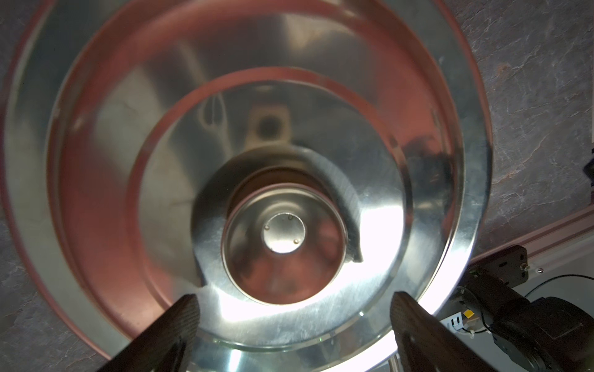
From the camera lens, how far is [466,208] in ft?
0.447

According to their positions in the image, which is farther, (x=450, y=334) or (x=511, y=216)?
(x=511, y=216)

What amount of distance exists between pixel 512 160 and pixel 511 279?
7.88 inches

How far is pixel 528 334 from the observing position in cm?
24.6

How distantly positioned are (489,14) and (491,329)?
1.283 feet

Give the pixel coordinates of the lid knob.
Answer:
(283,240)

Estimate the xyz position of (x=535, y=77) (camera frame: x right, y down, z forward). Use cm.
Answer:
(34.3, -14.2, 29.7)

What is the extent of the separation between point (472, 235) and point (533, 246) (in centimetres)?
38.6

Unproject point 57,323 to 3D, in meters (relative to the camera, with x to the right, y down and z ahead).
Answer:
(-0.339, 0.185, 0.298)

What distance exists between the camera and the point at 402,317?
0.087m

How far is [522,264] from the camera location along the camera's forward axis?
36.0cm

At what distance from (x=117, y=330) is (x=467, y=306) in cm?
46.8

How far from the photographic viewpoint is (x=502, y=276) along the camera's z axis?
1.186 feet

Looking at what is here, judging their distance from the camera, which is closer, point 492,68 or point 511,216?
point 492,68

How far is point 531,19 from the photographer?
0.910 feet

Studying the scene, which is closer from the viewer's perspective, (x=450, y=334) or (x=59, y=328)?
(x=450, y=334)

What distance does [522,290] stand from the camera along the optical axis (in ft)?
1.252

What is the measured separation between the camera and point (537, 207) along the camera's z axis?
0.349 m
